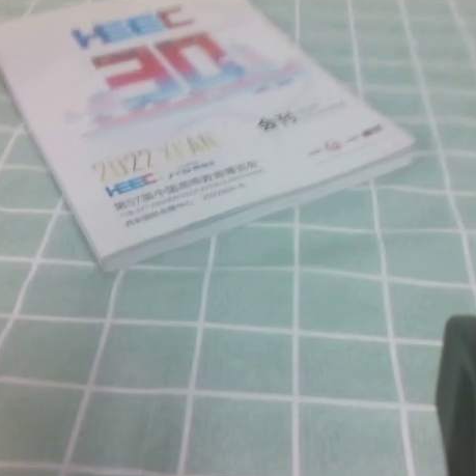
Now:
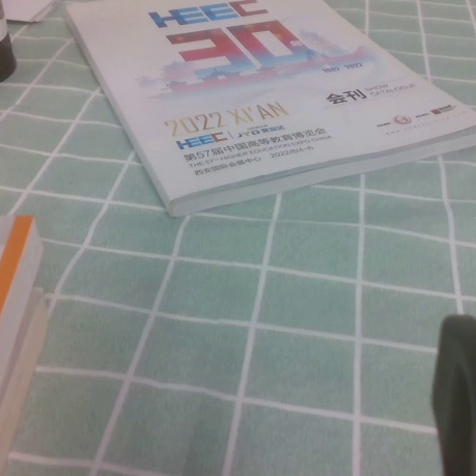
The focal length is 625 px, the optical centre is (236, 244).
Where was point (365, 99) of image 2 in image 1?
[296, 122]
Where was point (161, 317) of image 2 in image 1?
[96, 392]
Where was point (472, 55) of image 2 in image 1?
[403, 57]
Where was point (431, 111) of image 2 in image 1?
[362, 133]
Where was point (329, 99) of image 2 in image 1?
[260, 124]
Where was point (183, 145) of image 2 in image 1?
[112, 192]
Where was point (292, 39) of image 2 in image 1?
[222, 54]
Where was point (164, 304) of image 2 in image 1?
[99, 376]
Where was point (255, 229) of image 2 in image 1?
[190, 280]
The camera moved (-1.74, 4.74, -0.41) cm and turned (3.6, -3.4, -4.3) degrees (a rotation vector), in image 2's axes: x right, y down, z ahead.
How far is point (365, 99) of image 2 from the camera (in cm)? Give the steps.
In image 1: (296, 122)
Lens distortion: small
With the camera's turn undone = (296, 122) rotated by (-3.6, 3.4, 4.3) degrees = (340, 168)
Disparity in y = 168 - 99 = 69 px
Pixels from centre = 168 - 244 = -76 px
Depth = (focal length * move down - pixels from centre * move ahead) / disparity = (625 * 4.74 - (-76) * (-0.41)) / 69 = (2962.5 - 31.16) / 69 = 2931.34 / 69 = 42.5 cm
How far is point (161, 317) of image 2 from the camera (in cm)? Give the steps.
In image 1: (96, 392)
Lens distortion: small
With the camera's turn undone = (96, 392) rotated by (-3.6, 3.4, 4.3) degrees = (120, 422)
Disparity in y = 422 - 317 = 105 px
Pixels from centre = 422 - 244 = 178 px
Depth = (focal length * move down - pixels from centre * move ahead) / disparity = (625 * 4.74 - 178 * (-0.41)) / 105 = (2962.5 - (-72.98)) / 105 = 3035.48 / 105 = 28.9 cm
